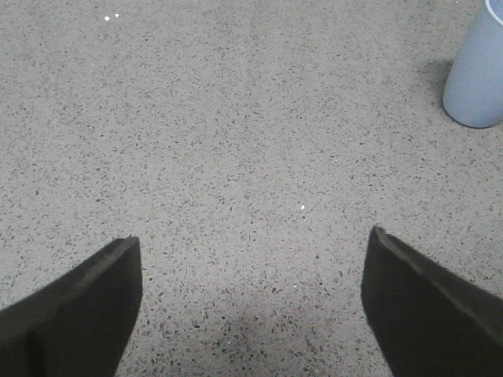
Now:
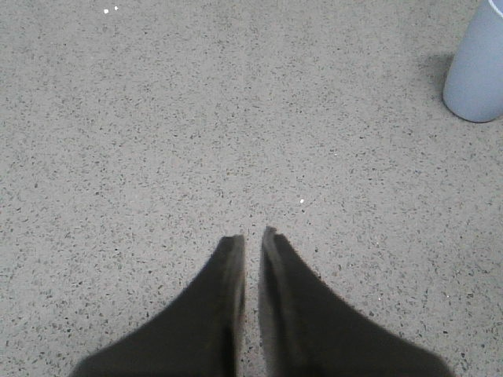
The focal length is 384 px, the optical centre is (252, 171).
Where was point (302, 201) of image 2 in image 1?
[302, 207]
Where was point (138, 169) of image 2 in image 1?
[139, 175]
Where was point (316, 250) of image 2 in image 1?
[317, 257]
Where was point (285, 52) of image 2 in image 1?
[285, 58]
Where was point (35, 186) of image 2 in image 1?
[36, 193]
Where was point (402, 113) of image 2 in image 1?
[401, 119]
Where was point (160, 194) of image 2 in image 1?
[161, 201]
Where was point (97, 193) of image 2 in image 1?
[97, 200]
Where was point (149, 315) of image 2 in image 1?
[150, 322]
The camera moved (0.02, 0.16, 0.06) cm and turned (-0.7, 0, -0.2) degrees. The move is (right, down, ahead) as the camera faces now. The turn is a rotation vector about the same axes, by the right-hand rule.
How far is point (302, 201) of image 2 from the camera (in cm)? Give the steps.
Same point in image 1: (302, 207)
Lens distortion: small
With the camera's turn undone = (302, 207) rotated by (0.7, 0, 0.2) degrees = (302, 202)
Shift in y = 202 - 201 = 1 px, too small to triangulate
Depth: about 30.6 cm
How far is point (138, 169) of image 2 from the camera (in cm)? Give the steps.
Same point in image 1: (139, 175)
Lens distortion: small
With the camera's turn undone = (139, 175) rotated by (0.7, 0, 0.2) degrees = (139, 170)
Shift in x = 139 - 138 = 1 px, too small to triangulate
Depth: about 31.7 cm
